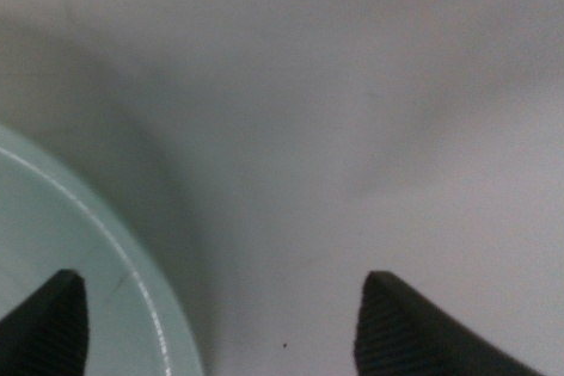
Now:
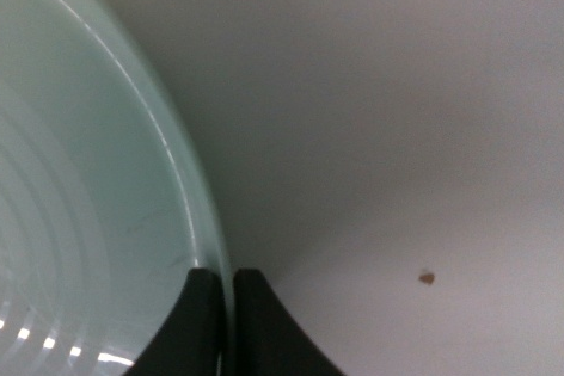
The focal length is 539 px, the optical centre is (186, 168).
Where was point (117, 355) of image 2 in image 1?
out of view
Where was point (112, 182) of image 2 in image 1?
out of view
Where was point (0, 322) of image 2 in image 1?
out of view
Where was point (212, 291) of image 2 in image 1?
on the gripper
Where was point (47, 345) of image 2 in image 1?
out of view
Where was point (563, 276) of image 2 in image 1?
out of view
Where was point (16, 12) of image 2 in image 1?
out of view
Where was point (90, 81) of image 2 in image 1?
out of view
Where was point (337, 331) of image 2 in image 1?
out of view
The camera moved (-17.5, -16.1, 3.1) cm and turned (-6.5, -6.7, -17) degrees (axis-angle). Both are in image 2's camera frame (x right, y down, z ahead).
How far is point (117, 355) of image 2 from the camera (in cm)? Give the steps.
Same point in image 1: out of view, so can't triangulate
Depth ≈ 12.8 cm
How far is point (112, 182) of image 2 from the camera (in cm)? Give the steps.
Same point in image 1: out of view, so can't triangulate
Depth ≈ 12.0 cm
